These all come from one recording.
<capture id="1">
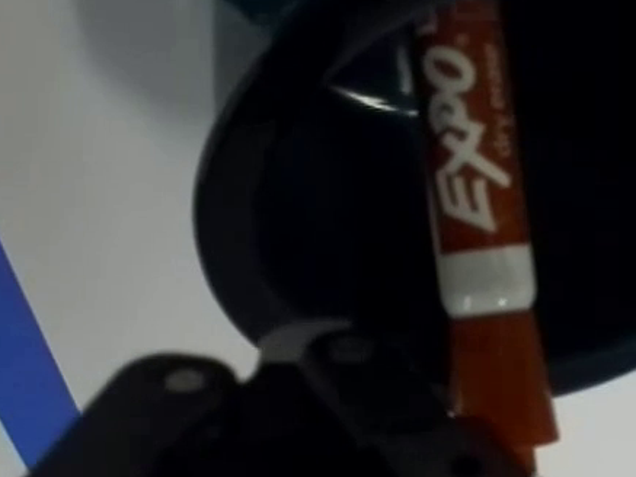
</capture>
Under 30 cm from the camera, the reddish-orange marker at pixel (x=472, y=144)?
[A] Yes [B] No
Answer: A
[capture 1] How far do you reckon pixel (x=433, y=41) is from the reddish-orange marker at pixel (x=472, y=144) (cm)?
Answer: 1.9 cm
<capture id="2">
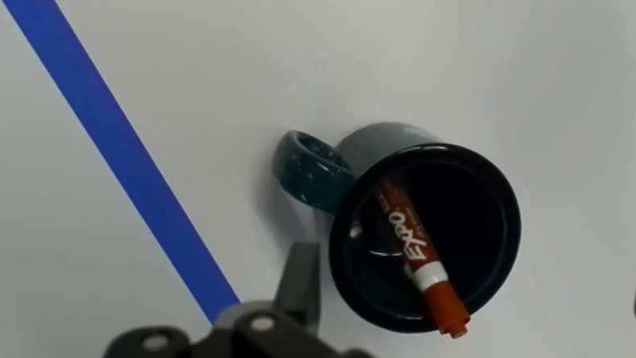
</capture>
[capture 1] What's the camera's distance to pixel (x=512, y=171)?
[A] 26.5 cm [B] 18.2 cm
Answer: B
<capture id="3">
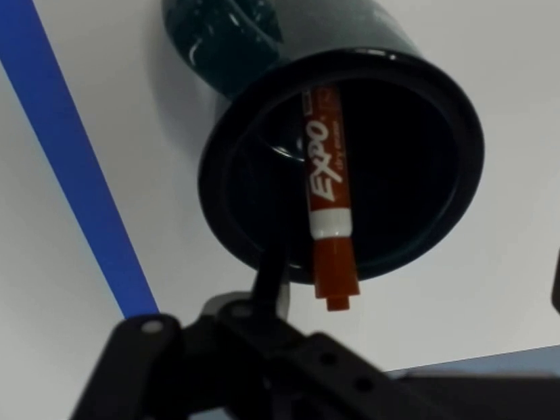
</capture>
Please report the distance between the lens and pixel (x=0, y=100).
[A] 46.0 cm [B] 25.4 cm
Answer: B
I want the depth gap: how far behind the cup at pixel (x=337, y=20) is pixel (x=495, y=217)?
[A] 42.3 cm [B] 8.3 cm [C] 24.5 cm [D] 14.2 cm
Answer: D
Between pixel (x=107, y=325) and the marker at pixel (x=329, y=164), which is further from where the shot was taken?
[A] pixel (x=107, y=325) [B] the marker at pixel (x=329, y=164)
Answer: A
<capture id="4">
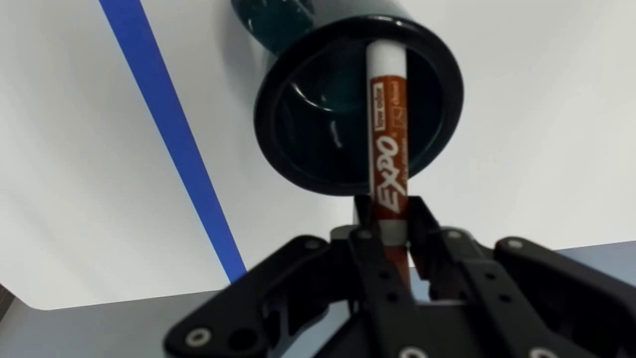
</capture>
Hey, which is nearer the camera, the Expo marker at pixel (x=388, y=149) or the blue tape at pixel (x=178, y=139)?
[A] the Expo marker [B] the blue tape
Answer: A
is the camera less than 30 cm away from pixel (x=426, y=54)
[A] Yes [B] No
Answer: A
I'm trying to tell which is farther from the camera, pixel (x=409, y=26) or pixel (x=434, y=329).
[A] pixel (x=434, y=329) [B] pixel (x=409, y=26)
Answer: B
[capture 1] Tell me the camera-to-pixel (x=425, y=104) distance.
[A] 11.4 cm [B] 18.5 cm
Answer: B
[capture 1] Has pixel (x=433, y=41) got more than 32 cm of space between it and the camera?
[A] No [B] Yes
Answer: A
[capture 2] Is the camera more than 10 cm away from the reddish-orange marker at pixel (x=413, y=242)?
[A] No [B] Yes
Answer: B
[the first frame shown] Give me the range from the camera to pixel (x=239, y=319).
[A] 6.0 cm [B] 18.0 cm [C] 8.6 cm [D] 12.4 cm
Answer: B
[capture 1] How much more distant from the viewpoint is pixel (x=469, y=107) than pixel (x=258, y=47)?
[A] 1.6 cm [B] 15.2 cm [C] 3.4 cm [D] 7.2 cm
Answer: C
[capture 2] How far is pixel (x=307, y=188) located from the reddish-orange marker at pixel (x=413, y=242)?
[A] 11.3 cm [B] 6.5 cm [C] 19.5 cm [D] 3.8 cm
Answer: B
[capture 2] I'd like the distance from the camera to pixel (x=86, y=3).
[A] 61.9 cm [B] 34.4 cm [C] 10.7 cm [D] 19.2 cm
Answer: B
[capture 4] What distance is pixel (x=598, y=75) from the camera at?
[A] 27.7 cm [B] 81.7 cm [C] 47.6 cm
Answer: A
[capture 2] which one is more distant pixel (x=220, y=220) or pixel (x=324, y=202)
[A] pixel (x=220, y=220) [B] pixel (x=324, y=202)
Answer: A
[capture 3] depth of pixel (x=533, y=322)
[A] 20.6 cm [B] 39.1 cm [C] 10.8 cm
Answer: B
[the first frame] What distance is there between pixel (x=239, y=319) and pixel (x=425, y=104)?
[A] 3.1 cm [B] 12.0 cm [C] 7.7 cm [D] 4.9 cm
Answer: D
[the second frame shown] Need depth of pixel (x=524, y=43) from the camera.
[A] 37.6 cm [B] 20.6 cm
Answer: A
